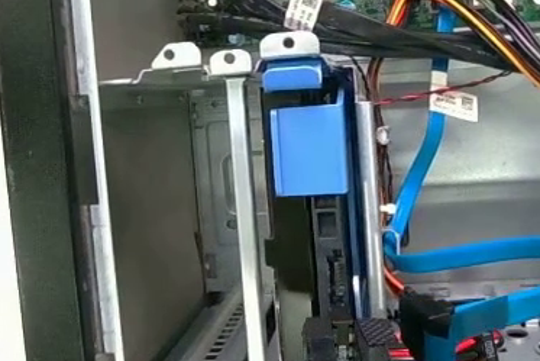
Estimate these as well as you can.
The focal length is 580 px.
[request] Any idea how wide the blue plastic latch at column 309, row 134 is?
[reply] approximately 2.2 cm
